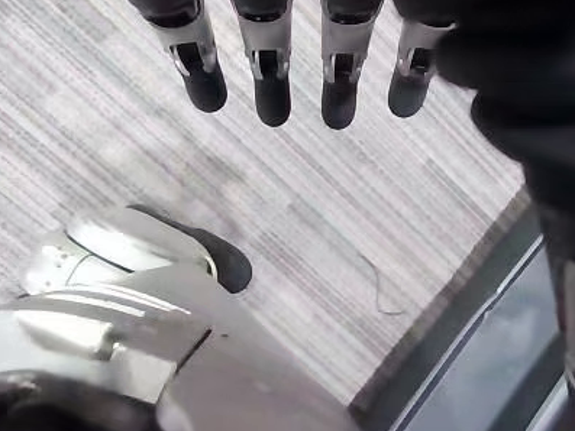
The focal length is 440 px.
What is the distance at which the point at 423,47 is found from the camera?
0.446ft

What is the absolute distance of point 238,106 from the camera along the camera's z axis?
23.49 inches

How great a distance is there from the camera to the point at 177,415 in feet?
0.390

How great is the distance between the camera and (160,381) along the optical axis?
0.131 metres

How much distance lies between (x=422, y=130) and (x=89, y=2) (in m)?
0.467

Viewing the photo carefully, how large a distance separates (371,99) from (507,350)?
0.379m

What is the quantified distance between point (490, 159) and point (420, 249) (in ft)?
0.578

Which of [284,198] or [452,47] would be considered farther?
[284,198]

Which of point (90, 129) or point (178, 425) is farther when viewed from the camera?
point (90, 129)

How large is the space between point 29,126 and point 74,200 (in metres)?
0.100

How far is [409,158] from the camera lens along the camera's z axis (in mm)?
630

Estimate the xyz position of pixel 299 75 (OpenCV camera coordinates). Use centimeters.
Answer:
(1.8, -19.3, 60.9)

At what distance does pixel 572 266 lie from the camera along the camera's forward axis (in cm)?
7.3

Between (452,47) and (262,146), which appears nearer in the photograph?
(452,47)

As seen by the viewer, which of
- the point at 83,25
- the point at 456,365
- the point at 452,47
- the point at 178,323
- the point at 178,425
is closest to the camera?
the point at 452,47

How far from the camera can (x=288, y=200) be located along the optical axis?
1.991 ft

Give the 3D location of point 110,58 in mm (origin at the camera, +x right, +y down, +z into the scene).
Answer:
(-218, -196, 570)

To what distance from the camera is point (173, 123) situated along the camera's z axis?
583 millimetres

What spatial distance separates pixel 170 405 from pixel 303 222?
49.2cm

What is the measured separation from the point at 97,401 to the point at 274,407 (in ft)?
0.164

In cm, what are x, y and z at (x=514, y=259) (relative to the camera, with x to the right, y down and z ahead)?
(28.9, 5.5, 53.5)

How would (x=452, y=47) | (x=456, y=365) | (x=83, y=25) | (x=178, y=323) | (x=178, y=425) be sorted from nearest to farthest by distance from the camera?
1. (x=452, y=47)
2. (x=178, y=425)
3. (x=178, y=323)
4. (x=456, y=365)
5. (x=83, y=25)

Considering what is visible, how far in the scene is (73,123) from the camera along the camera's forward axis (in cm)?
56.4
